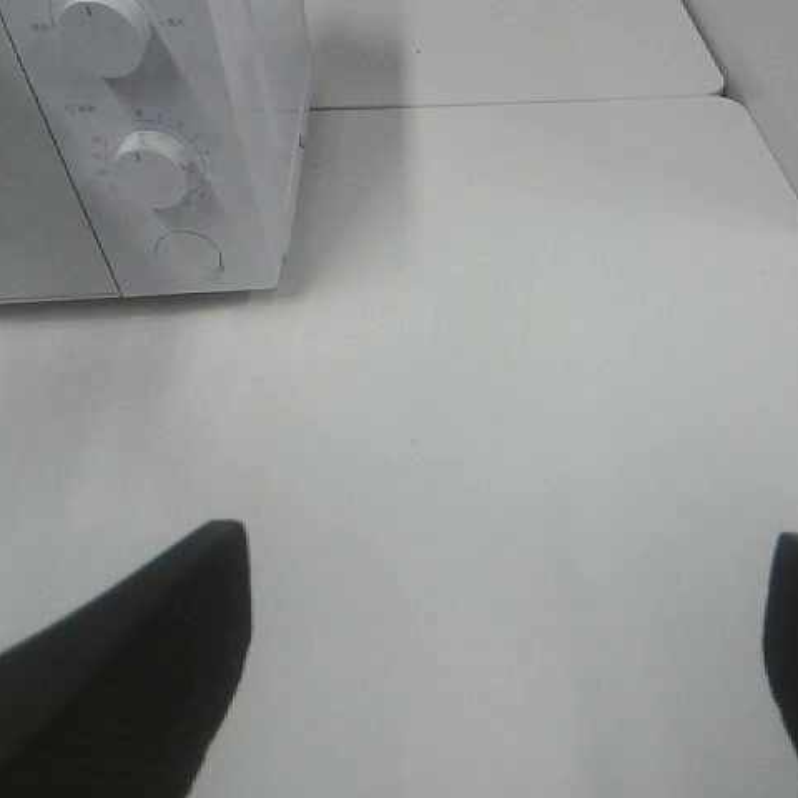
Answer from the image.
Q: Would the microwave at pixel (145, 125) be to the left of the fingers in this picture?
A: yes
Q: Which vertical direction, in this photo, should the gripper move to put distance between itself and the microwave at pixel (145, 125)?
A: down
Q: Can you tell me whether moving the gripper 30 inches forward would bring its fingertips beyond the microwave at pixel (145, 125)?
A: yes
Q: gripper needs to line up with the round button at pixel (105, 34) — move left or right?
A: left
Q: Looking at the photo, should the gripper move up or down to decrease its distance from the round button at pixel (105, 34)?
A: up
